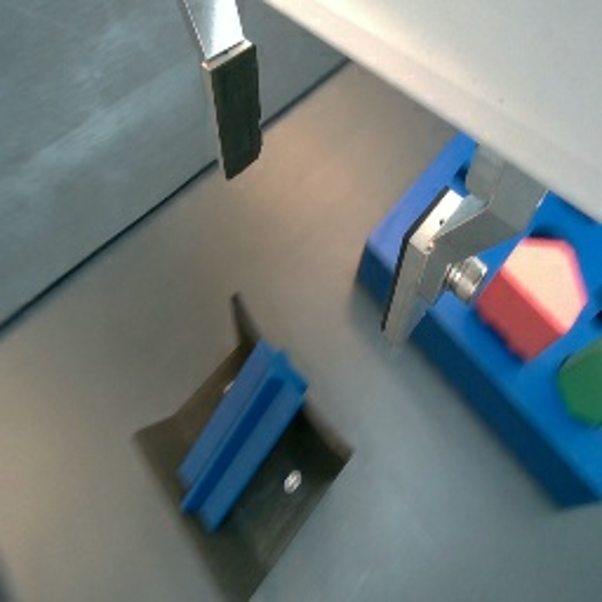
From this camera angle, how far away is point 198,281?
1.177 feet

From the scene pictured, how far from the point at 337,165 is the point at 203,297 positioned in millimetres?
190

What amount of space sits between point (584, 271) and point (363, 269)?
0.196 meters

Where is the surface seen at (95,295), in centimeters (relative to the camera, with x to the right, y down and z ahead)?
(-19.0, -0.4, 34.8)

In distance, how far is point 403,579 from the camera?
10.91 inches

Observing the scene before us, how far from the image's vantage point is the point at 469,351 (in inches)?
11.52

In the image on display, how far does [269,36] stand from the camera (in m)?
0.425

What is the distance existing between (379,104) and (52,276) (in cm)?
39.2

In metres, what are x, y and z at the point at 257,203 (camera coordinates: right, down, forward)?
(-0.040, -0.079, 0.396)

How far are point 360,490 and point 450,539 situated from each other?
2.94 inches

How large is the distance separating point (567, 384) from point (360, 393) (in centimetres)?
15.8

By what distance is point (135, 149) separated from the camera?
36.6 cm

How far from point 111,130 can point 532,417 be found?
0.413 meters

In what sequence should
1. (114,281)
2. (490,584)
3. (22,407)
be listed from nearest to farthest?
(490,584) → (22,407) → (114,281)

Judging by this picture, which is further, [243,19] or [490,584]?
[243,19]

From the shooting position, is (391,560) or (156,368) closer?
(391,560)

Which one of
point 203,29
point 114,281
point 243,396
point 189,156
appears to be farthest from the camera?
point 189,156

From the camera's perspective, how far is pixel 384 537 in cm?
28.7

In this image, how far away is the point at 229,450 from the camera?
243mm

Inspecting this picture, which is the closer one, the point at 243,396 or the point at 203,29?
the point at 203,29

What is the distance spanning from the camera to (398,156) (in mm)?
431

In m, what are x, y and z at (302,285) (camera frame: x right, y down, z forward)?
(0.008, -0.011, 0.363)

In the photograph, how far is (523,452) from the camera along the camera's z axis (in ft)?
0.980
